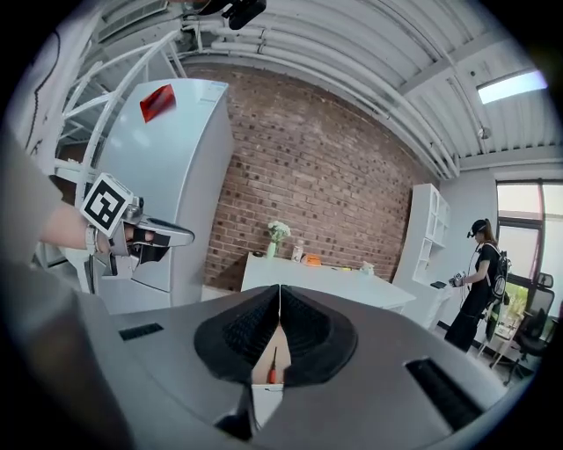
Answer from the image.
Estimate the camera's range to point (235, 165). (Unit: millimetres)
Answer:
951 millimetres.
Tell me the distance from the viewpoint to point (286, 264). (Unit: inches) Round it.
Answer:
36 inches.
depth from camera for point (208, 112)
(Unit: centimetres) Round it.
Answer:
35 centimetres.
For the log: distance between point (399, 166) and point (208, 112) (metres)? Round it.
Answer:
2.02 metres.
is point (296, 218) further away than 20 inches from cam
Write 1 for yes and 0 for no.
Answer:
1
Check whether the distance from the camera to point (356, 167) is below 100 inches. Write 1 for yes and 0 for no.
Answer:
1
